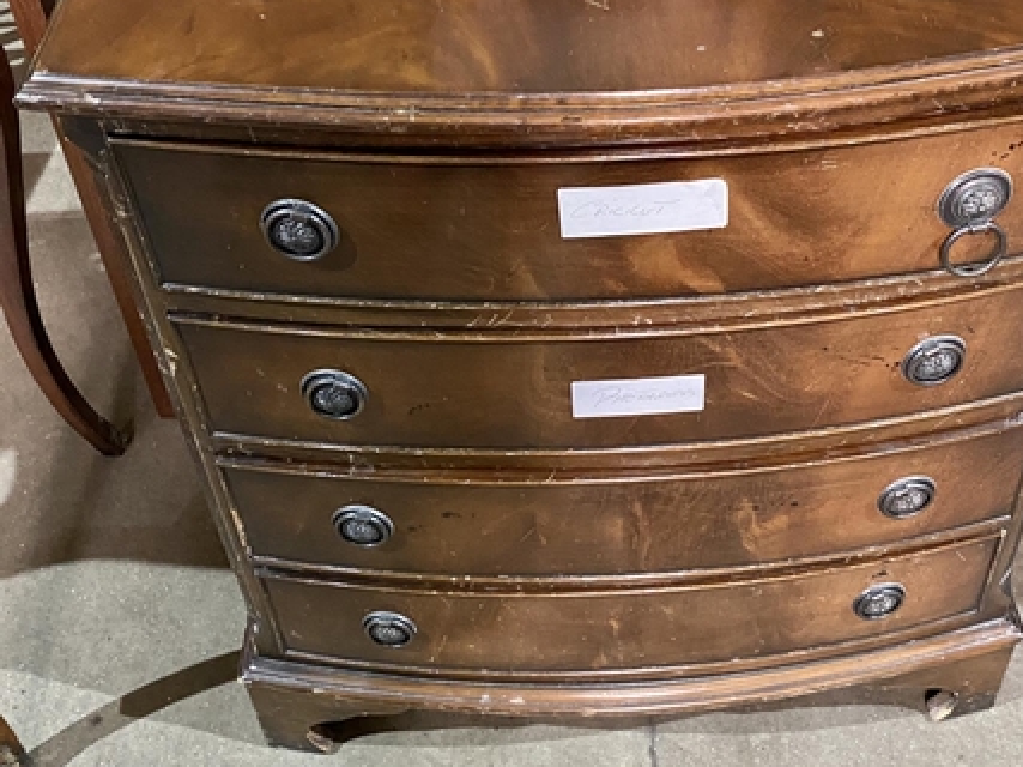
Weighing the bottom drawer at x=628, y=614 against the top drawer at x=595, y=197 for camera distance, the nearer is the top drawer.
From the look of it, the drawer handle ring at x=298, y=228 is 1039 millimetres from the camera.
Measured from the camera, the third drawer at x=628, y=514 is 1219 millimetres away.
The span of the drawer handle ring at x=298, y=228 from edge to edge is 44 millimetres.
The direct distance between the third drawer at x=628, y=514 and the top drawer at x=595, y=197 works out to 284 millimetres.
